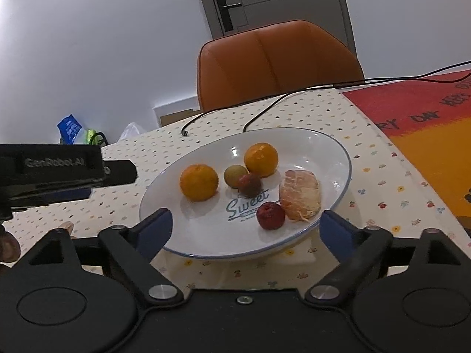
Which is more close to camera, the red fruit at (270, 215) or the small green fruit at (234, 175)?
The red fruit is nearer.
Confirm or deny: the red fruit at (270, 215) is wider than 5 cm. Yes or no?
no
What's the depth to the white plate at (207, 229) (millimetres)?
249 mm from the camera.
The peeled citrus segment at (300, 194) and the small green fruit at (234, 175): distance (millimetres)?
Close to 81 mm.
